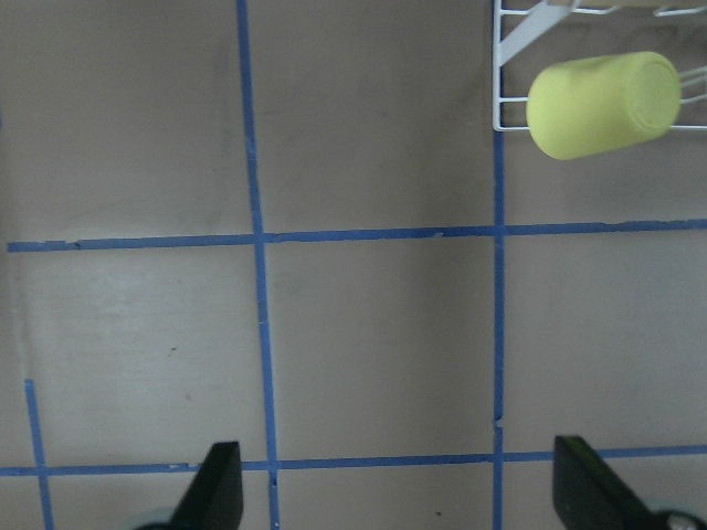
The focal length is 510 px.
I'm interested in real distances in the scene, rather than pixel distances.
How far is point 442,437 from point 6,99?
0.547 m

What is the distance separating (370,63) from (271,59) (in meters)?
0.094

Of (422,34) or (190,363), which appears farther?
(190,363)

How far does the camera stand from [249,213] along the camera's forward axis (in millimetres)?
505

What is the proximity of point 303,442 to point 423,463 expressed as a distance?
129 millimetres

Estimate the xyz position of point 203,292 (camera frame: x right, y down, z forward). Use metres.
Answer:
(-0.153, 0.027, 0.516)

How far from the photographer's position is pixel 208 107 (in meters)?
0.491

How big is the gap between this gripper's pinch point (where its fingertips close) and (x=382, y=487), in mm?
427

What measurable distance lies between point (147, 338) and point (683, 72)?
0.586 m

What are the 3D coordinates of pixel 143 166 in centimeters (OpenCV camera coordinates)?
(-20.6, -9.6, 49.8)

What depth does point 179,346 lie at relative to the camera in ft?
1.719

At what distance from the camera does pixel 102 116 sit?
0.492m

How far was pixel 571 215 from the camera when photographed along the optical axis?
0.507 m

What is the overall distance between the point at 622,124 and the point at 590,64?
54mm

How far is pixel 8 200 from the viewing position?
0.502 m

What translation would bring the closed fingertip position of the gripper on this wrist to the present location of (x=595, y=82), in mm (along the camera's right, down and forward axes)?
(152, -183, 190)

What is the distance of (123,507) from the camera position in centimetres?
54.9

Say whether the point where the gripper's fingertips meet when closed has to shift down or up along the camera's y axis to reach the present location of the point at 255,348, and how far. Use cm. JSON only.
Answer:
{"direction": "down", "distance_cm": 2.7}

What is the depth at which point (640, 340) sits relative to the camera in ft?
1.722

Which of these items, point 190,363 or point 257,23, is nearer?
point 257,23

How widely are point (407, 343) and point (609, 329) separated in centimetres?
20.6

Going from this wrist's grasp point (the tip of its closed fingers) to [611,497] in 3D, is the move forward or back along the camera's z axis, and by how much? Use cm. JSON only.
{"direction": "back", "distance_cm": 4.9}

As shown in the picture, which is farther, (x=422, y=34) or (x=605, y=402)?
(x=605, y=402)

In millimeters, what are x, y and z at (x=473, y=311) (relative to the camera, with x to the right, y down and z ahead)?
(119, 47, 520)

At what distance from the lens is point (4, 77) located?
0.486 meters
